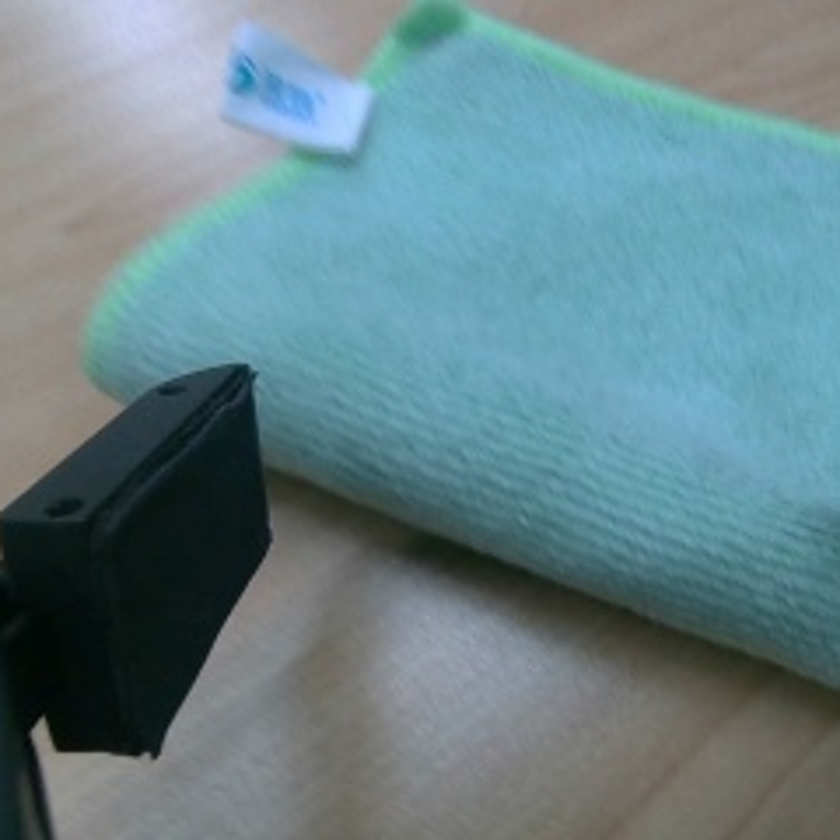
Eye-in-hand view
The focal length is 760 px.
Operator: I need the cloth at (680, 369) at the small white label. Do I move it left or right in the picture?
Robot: Left.
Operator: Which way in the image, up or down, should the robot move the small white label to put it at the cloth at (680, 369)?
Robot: Down.
